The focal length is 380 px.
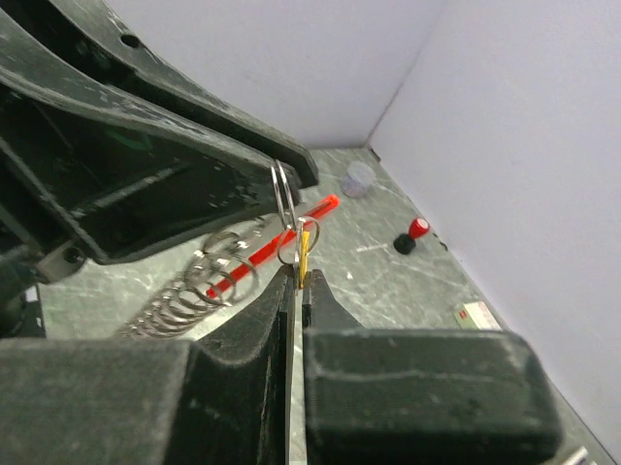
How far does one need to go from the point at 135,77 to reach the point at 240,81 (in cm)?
58.1

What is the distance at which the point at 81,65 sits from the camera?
0.129 m

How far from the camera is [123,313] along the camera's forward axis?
1.547 feet

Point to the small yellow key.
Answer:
(305, 248)

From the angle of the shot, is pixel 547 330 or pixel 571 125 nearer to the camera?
pixel 571 125

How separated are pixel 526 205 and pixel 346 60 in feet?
1.425

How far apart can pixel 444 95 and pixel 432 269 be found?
361 millimetres

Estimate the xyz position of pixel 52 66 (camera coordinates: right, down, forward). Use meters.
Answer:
(-0.078, -0.048, 0.112)

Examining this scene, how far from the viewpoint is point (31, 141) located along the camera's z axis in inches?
4.72

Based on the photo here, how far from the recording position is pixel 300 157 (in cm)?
12.3

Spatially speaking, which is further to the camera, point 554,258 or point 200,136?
point 554,258

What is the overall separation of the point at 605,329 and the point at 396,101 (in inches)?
24.04

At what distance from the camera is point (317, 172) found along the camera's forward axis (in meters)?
0.128

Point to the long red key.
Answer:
[265,253]

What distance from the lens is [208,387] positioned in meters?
0.036

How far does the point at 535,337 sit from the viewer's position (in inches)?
28.12

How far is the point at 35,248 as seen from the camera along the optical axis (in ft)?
0.442

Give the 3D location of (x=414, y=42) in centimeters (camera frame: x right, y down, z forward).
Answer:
(20.2, -39.1, 78.8)

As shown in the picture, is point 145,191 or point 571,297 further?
point 571,297
